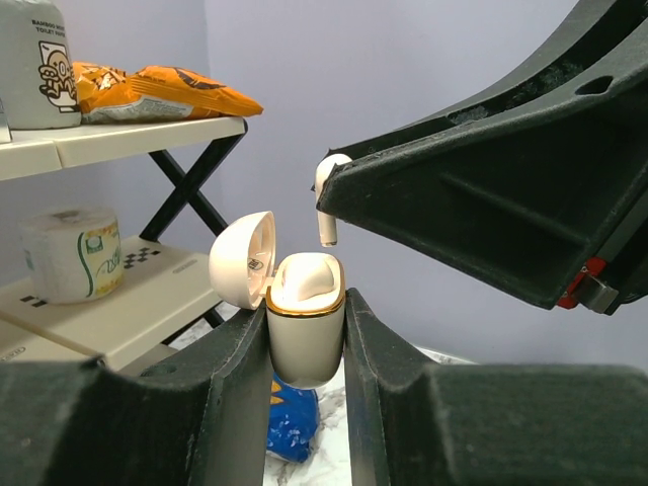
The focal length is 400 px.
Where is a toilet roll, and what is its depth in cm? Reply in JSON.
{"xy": [73, 248], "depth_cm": 44.8}
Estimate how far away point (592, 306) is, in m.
0.12
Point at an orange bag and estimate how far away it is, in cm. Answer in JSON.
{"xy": [158, 93], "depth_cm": 38.3}
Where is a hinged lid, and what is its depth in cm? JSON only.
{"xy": [241, 255], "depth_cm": 10.3}
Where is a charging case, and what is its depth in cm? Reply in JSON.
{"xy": [305, 293], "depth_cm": 10.9}
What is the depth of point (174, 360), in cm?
8.2
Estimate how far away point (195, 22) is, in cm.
77.3
